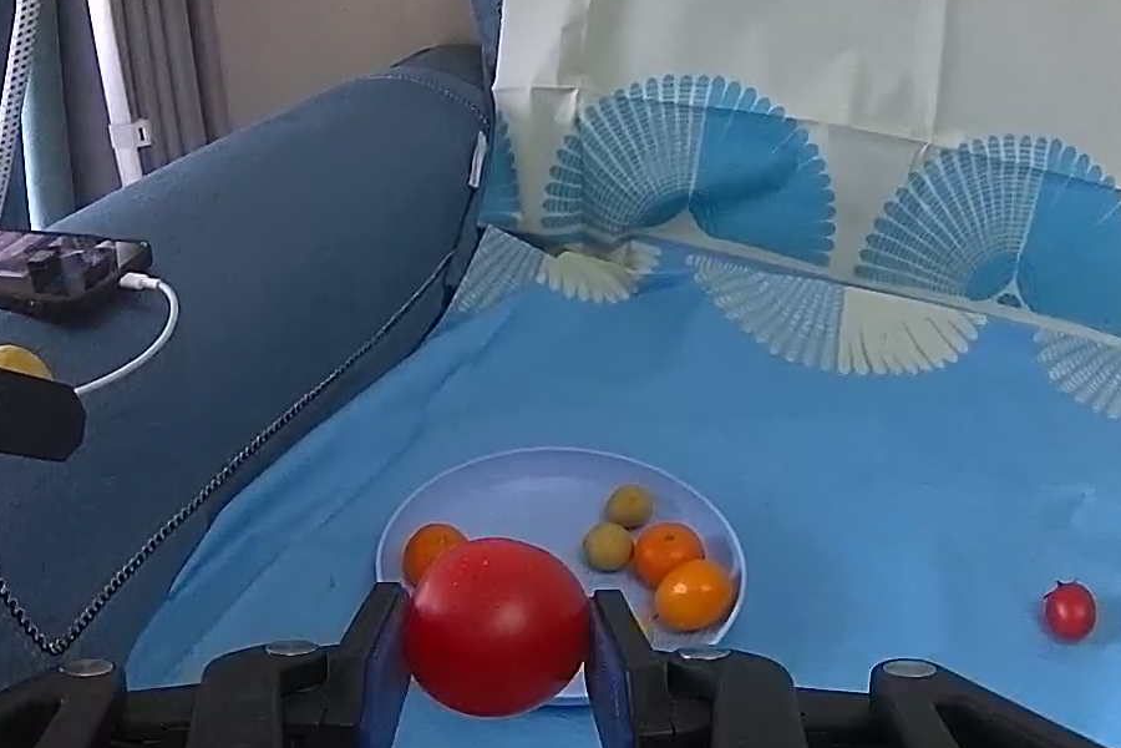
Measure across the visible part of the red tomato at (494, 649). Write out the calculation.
Real size ≈ 2.5 cm
Edge pixels: (485, 717), (511, 540)
Apparent size = √((511 - 485)² + (717 - 540)²) = 179 px
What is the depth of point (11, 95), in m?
0.775
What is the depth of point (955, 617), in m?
0.456
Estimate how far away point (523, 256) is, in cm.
80.6
